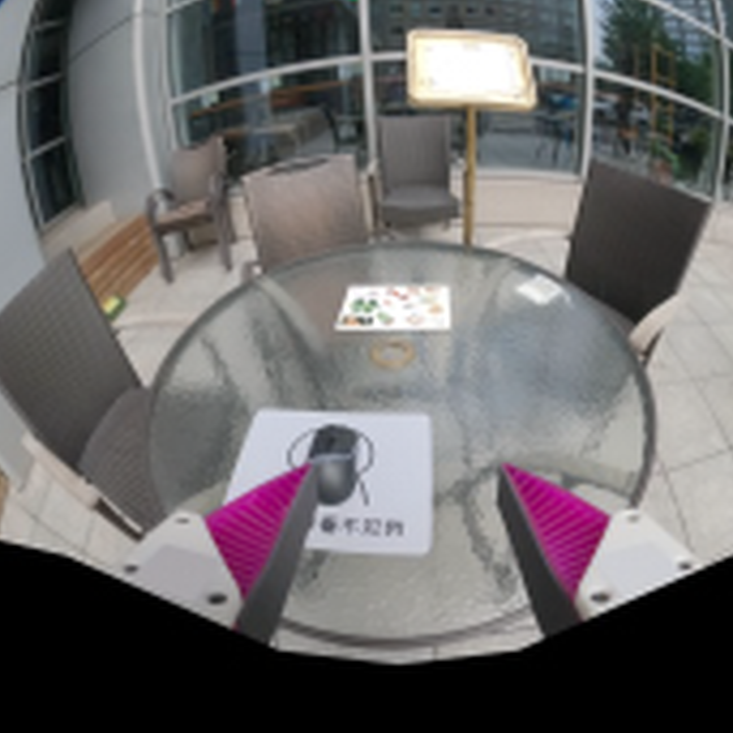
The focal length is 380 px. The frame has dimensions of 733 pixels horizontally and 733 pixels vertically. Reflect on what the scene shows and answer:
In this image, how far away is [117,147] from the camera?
7.629 feet

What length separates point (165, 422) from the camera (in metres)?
0.58

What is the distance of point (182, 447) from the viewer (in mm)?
534

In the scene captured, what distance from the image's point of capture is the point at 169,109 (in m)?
2.35

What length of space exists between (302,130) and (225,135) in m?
0.77

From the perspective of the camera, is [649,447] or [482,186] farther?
[482,186]

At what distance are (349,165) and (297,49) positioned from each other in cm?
185.4

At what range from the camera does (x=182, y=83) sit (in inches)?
92.14

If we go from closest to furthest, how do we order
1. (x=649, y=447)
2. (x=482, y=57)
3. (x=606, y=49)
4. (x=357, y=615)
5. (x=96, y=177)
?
(x=357, y=615) → (x=649, y=447) → (x=482, y=57) → (x=606, y=49) → (x=96, y=177)

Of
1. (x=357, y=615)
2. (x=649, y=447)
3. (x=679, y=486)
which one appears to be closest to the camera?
(x=357, y=615)

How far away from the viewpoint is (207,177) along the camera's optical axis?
8.647ft

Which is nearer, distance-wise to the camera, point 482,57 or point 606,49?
point 482,57

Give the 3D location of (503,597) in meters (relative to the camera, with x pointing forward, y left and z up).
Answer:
(0.329, -0.140, -0.258)

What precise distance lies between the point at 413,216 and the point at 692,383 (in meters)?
1.89

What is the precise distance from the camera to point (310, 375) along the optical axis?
627 millimetres

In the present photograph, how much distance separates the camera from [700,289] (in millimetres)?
1892

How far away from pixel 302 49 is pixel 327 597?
10.856ft

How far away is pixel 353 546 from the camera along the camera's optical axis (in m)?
0.40

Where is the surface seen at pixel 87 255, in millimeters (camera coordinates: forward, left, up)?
(2211, 2220, 775)

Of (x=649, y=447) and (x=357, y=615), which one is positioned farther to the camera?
(x=649, y=447)

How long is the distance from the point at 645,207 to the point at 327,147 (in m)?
2.60

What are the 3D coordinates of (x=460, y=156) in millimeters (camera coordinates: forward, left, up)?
(2710, -768, 1744)

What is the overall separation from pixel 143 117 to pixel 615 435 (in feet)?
11.61
